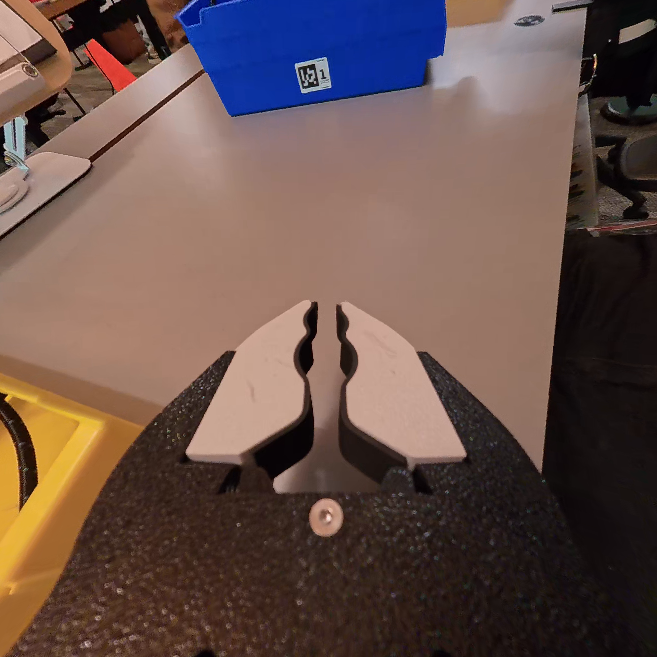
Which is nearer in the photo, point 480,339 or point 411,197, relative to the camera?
point 480,339

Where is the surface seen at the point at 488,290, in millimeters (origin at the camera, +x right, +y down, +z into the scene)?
(107, -25, 185)

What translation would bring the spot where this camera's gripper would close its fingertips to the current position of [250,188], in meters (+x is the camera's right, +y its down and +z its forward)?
(-0.083, -0.140, 0.154)

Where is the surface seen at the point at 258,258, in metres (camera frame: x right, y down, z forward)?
(-0.061, -0.061, 0.241)

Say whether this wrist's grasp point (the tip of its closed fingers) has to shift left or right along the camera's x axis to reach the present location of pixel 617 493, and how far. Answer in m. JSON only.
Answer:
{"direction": "right", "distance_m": 0.170}

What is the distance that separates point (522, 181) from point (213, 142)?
1.199 feet

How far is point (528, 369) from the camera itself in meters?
0.156

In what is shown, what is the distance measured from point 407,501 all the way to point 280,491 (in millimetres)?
118

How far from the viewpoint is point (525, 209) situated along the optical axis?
0.703 feet

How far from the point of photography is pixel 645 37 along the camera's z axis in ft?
2.089

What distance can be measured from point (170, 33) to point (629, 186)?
17.644ft

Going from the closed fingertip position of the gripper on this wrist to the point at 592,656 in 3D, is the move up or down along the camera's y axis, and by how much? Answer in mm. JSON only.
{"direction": "down", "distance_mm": 54}

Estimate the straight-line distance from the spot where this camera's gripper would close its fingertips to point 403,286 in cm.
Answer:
8.1

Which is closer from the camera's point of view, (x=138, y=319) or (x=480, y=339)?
(x=480, y=339)

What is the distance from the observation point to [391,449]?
6.4 centimetres

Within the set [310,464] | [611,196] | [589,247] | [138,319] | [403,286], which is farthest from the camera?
[611,196]

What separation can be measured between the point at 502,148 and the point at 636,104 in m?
0.952

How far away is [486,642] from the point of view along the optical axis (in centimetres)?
3.7

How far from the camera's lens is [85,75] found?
3.380 metres

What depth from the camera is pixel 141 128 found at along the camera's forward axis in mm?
434

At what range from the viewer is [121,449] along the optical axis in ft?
0.452

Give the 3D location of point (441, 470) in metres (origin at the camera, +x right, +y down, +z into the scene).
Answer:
(0.025, 0.031, 0.060)

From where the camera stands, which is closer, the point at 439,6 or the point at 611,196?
the point at 439,6

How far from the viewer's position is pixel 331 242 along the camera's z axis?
0.235 metres

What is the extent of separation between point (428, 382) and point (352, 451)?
3.0 cm

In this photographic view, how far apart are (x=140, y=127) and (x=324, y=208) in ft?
1.323

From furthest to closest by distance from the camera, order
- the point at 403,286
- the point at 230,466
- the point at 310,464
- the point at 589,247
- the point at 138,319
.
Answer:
the point at 589,247
the point at 138,319
the point at 403,286
the point at 310,464
the point at 230,466
